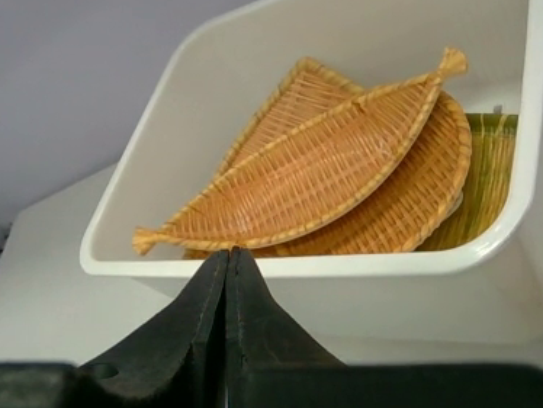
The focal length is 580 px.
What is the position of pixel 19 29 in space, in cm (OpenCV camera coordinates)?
(-31.8, -22.0, 70.4)

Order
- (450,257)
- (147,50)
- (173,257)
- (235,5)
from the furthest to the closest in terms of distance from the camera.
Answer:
(147,50) → (235,5) → (173,257) → (450,257)

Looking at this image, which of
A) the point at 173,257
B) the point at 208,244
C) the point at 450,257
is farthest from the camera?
the point at 173,257

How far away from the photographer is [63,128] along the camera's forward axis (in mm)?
838

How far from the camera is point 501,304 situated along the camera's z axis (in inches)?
12.30

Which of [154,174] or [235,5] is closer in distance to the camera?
[154,174]

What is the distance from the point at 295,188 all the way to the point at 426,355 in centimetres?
16.2

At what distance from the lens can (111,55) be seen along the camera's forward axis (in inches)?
28.82

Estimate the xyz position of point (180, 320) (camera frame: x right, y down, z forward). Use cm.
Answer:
(-1.6, 2.0, 9.8)

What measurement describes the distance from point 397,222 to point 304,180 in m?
0.099

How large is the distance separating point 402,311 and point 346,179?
0.417 feet

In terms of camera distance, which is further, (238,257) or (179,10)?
(179,10)

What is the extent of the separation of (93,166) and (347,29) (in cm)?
54.0

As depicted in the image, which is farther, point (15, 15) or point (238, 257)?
point (15, 15)

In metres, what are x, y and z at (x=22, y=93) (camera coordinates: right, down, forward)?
(-0.350, -0.155, 0.787)

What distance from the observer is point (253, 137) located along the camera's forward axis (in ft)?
1.756

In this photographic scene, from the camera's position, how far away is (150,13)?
0.681m

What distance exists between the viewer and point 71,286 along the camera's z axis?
0.749m

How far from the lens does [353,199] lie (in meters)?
0.411

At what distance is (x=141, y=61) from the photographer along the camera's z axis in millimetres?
736

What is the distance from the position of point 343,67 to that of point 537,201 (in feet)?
0.925

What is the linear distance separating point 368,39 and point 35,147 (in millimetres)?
586

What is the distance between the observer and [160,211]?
1.670 feet
